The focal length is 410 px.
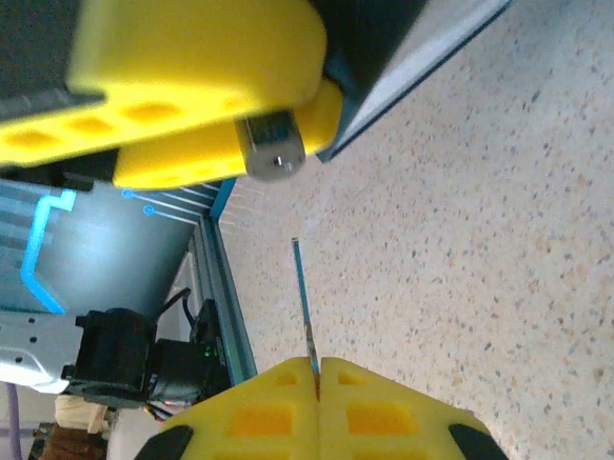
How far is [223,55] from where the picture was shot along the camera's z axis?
65mm

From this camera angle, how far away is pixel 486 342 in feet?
0.626

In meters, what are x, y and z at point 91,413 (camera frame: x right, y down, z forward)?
(-1.569, 1.332, 2.998)

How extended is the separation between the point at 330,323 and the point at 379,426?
0.773 feet

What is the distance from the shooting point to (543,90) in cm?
19.9

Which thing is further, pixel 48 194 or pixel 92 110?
pixel 48 194

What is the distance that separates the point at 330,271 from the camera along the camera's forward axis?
0.324 metres

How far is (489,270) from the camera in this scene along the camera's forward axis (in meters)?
0.200

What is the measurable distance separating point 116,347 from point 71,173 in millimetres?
333

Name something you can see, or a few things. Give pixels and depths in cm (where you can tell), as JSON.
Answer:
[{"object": "thin dark metal key", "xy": [303, 292]}, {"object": "small shiny silver metal padlock", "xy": [273, 153], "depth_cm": 8.4}]

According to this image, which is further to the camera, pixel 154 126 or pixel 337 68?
pixel 337 68

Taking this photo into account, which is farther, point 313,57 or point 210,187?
point 210,187

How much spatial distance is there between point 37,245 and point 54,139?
0.707m

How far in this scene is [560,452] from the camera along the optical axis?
0.499ft

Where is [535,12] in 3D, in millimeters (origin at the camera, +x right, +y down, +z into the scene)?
(122, -116, 215)

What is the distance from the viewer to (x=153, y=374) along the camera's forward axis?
41.6 centimetres

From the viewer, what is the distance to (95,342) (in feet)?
1.276

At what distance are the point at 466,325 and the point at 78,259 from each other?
67.8cm
